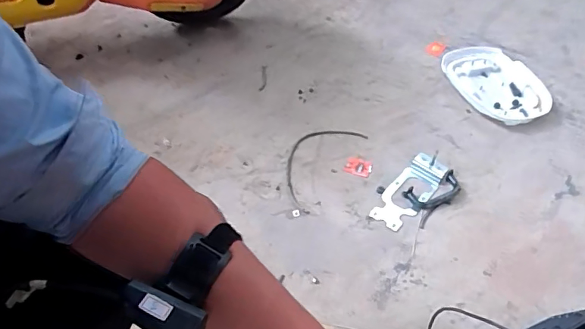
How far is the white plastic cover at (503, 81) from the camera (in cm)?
151.8
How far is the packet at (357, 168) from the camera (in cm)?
126.8
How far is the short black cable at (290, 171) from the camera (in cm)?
126.8
